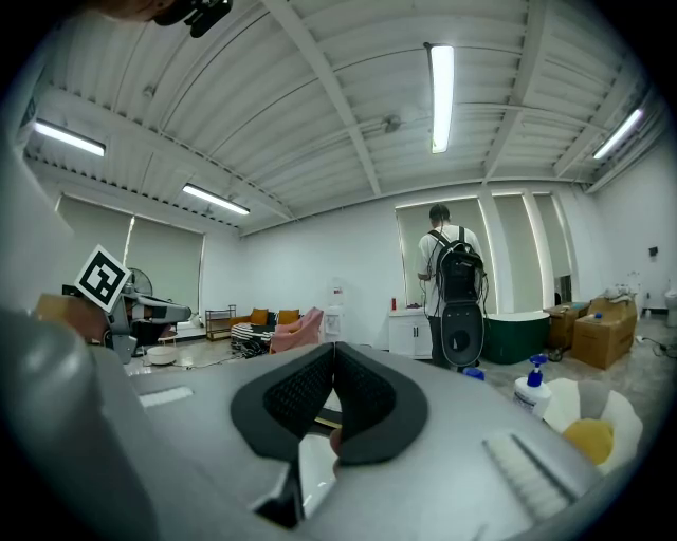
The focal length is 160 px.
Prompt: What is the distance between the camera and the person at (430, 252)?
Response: roughly 1.20 meters

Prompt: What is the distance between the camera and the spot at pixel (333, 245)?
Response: roughly 2.98 meters

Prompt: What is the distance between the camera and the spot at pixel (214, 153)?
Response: roughly 1.51 meters

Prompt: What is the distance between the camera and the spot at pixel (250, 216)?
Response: roughly 3.32 meters

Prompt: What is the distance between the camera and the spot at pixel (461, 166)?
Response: roughly 1.88 meters

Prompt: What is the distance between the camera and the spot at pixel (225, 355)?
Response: roughly 2.15 meters

